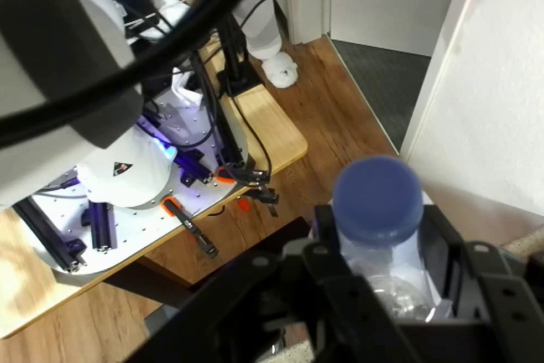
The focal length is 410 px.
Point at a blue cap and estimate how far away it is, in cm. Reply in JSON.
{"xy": [377, 205], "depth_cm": 15.0}
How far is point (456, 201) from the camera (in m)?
1.053
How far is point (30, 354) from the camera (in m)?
1.499
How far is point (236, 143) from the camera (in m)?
0.836
